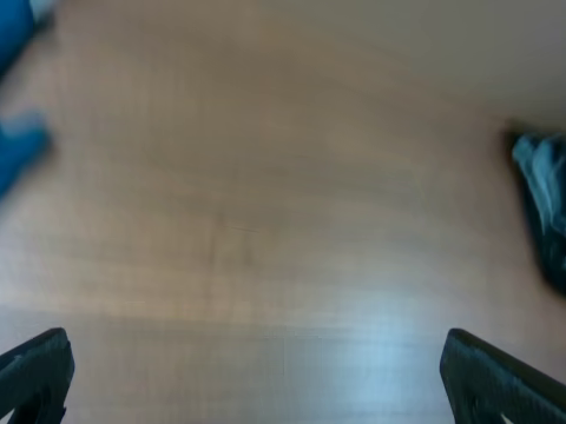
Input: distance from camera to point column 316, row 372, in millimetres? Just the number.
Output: 345
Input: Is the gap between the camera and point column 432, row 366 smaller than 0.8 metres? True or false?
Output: true
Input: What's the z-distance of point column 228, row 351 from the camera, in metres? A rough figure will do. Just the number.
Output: 0.31
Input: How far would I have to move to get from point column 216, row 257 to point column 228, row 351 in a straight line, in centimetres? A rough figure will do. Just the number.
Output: 8
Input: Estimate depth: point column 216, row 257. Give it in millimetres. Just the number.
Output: 336
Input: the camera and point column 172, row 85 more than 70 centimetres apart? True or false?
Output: false
